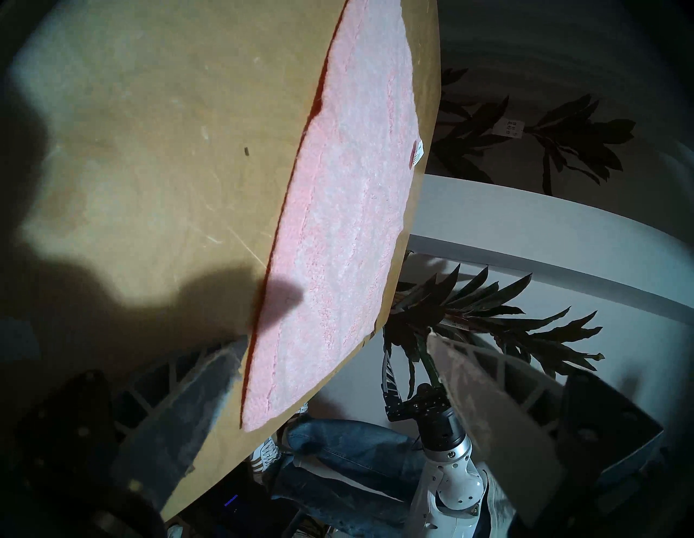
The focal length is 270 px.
**If you measured from the camera, how much farther would pixel column 519, row 349 be than pixel column 328, row 75? (Unit: mm)**
About 875 millimeters further away.

**How much farther than pixel column 307, row 513 is pixel column 431, row 249 from the camera? (Unit: mm)**
500 millimeters farther.

**I'm trying to tell which is farther from the camera, pixel column 422, row 96 or pixel column 415, row 170.**
That's pixel column 415, row 170.

**What's the range from the camera to pixel column 276, row 419? (Unit: mm)**
About 176 millimeters.

**Please estimate how far pixel column 431, row 249 lies from pixel column 415, row 170. (Unit: mm)**
It's about 668 millimeters.

